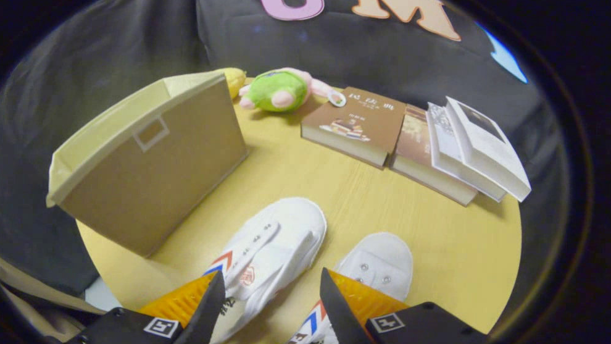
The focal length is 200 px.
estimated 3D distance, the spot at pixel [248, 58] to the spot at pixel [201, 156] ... 794 mm
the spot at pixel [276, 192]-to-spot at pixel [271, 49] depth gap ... 413 mm
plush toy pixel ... [281, 89]
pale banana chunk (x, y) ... pale banana chunk not found
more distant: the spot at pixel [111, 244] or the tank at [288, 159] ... no tank visible
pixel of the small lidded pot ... small lidded pot not visible
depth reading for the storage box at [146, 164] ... 175 mm
